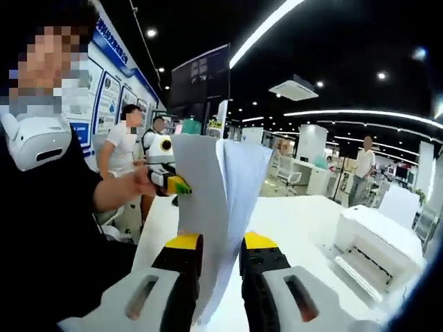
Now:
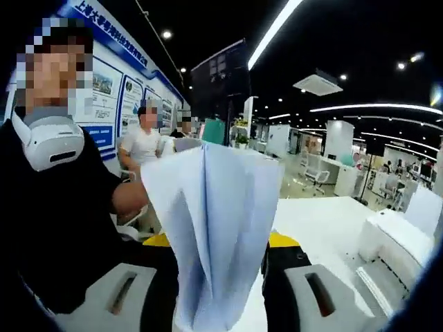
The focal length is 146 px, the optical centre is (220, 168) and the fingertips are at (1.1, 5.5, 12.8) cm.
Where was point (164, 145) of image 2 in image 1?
[152, 142]
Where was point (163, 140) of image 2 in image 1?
[150, 137]
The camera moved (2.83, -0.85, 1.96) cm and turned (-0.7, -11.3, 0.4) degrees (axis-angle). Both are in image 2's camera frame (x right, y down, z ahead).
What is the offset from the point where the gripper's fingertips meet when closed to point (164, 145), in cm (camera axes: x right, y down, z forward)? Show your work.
In image 1: (152, 142)
Lens distortion: too large to triangulate
Estimated depth ≈ 30.1 cm
Right of the camera ≈ -12.4 cm
Down from the camera ≈ -5.0 cm
From the fingertips = (right, down, depth) - fingertips = (-12.4, -5.0, 30.1) - (1.1, 5.5, 12.8) = (-13.5, -10.5, 17.3) cm
Is that point where the fingertips would close? no
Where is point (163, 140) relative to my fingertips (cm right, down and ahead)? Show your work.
In image 1: (150, 137)
Lens distortion: too large to triangulate
Estimated depth ≈ 30.6 cm
Right of the camera ≈ -13.0 cm
Down from the camera ≈ -6.2 cm
From the fingertips = (right, down, depth) - fingertips = (-13.0, -6.2, 30.6) - (1.1, 5.5, 12.8) = (-14.1, -11.7, 17.8) cm
Is that point where the fingertips would close? no
